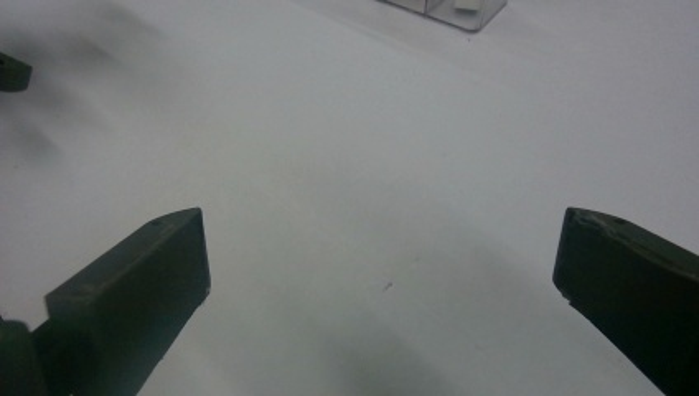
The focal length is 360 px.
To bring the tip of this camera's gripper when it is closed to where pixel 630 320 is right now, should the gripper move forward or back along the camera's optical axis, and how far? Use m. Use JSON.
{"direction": "back", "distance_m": 0.041}

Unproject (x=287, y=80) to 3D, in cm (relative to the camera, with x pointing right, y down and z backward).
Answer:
(-4.1, -7.8, -23.9)

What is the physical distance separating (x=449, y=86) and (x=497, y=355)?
160mm

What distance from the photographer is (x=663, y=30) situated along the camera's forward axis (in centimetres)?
25.3

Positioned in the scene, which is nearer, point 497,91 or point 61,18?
point 497,91

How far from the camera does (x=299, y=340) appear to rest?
14.6 centimetres

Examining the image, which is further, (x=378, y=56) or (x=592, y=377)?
(x=378, y=56)

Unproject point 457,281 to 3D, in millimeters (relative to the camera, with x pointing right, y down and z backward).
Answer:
(48, 37, -157)

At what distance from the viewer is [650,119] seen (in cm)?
20.6

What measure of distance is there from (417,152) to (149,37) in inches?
9.05

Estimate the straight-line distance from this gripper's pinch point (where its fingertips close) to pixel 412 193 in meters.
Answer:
0.076

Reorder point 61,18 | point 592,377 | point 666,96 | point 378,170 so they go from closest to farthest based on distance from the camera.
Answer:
point 592,377 → point 378,170 → point 666,96 → point 61,18

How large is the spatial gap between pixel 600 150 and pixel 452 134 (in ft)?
0.263

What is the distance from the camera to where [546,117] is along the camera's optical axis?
0.690 feet

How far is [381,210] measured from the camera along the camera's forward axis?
0.179 metres

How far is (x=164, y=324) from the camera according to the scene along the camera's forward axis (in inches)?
2.84

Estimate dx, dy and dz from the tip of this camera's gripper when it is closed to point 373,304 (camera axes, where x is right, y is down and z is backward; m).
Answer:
(0.002, 0.039, -0.041)

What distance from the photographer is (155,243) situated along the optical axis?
0.232 feet

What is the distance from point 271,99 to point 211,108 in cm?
3.8

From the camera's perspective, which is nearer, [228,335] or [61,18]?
[228,335]

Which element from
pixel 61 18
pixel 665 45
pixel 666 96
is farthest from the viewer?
pixel 61 18

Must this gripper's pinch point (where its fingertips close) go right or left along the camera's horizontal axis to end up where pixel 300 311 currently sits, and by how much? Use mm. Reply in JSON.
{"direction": "left", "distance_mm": 29}

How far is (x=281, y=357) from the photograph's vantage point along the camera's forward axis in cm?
14.3

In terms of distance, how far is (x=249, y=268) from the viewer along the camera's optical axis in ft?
0.541

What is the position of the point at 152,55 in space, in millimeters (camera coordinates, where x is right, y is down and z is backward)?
(-145, -105, -262)

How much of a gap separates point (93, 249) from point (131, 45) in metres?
0.177

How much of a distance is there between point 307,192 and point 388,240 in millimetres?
50
